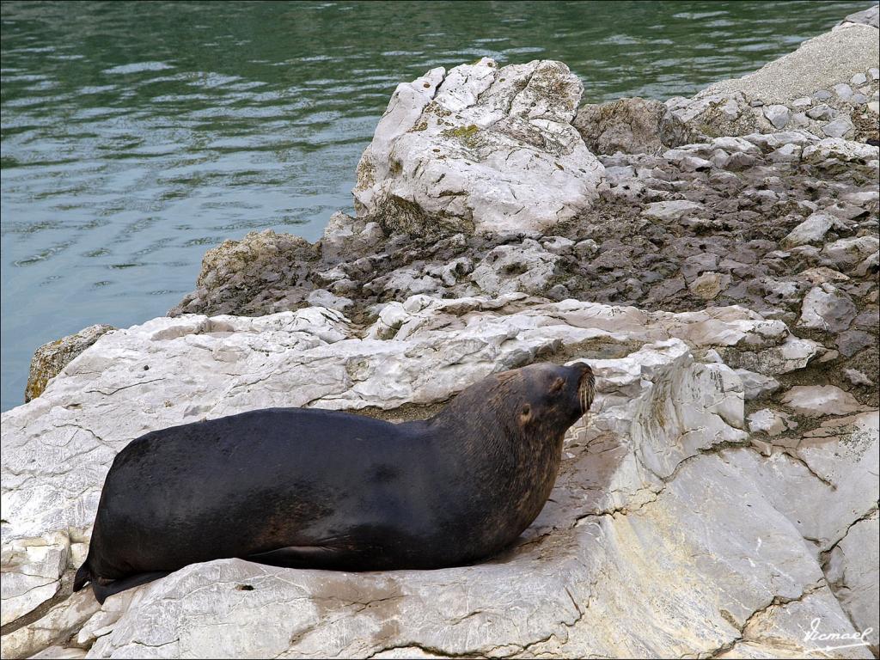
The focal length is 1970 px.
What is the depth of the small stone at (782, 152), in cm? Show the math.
Edges: (766, 155), (801, 155)
Actual span ≈ 33.1 cm
Apparent span = 801 - 766 = 35 px
Distance from the camera = focal length * actual span / apparent span = 1970 * 33.1 / 35 = 1863.1 cm
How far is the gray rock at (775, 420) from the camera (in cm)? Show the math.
Edges: (747, 417), (796, 426)
Actual span ≈ 28.2 cm
Apparent span = sqrt((796 - 747)^2 + (426 - 417)^2) = 50 px
Distance from the camera = focal length * actual span / apparent span = 1970 * 28.2 / 50 = 1111.1 cm
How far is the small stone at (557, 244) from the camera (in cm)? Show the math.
Edges: (540, 240), (571, 249)
Actual span ≈ 25.6 cm
Apparent span = sqrt((571 - 540)^2 + (249 - 240)^2) = 32 px
Distance from the camera = focal length * actual span / apparent span = 1970 * 25.6 / 32 = 1576.0 cm
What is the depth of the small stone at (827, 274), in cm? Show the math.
Edges: (800, 276), (845, 274)
Actual span ≈ 30.1 cm
Apparent span = sqrt((845 - 800)^2 + (276 - 274)^2) = 45 px
Distance from the camera = focal length * actual span / apparent span = 1970 * 30.1 / 45 = 1317.7 cm
